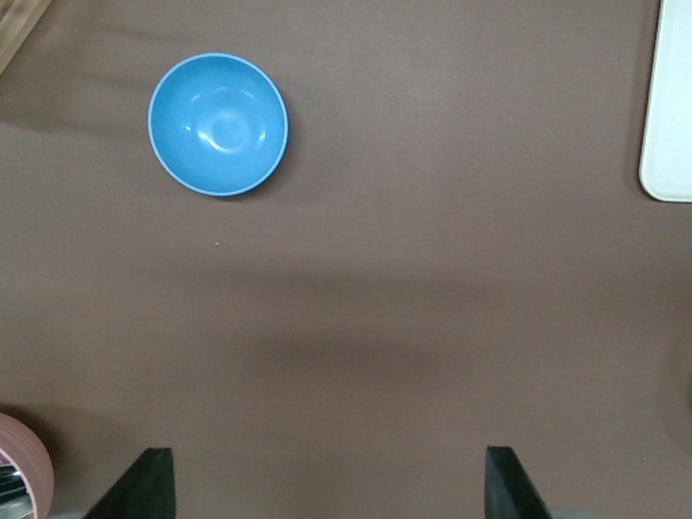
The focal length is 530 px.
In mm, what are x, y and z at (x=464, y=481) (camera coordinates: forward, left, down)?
(631, -143, 269)

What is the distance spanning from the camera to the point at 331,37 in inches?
21.26

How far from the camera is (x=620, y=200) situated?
1.857ft

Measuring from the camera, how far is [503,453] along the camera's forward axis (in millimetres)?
141

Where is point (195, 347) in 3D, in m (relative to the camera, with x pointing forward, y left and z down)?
(0.604, 0.171, 0.100)

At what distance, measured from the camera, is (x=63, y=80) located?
552mm

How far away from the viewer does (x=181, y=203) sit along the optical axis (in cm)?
57.4

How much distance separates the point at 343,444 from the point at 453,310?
0.207 meters

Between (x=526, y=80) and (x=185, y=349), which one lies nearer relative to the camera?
(x=526, y=80)

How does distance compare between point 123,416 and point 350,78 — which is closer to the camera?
point 350,78

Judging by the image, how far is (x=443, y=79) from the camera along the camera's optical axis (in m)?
0.546

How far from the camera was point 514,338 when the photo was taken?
1.957 ft

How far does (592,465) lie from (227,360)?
45.4cm

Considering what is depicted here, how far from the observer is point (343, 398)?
2.010 feet

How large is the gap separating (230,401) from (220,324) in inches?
3.70

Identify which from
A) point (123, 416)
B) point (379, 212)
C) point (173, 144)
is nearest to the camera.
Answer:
point (173, 144)

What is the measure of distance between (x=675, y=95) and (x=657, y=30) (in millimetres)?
70

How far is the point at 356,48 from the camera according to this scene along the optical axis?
542mm

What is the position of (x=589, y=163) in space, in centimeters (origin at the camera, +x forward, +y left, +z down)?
(55.9, -26.4, -10.4)

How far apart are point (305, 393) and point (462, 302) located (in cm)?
20.9

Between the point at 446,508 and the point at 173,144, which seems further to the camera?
the point at 446,508

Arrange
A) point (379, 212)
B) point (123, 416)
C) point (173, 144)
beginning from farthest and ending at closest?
point (123, 416)
point (379, 212)
point (173, 144)

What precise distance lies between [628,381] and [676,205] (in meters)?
0.209
